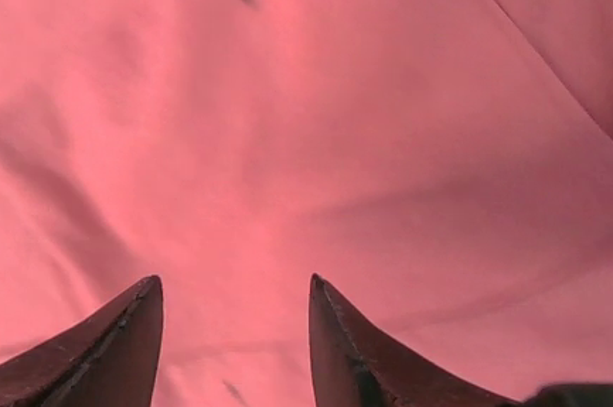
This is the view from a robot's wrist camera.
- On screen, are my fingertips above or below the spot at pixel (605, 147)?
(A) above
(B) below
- B
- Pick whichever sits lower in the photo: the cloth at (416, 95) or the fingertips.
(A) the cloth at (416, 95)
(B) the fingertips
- B
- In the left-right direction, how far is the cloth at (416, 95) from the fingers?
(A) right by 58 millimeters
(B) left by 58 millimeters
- A
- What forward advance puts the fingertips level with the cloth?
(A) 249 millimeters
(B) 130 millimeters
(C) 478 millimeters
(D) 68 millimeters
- D
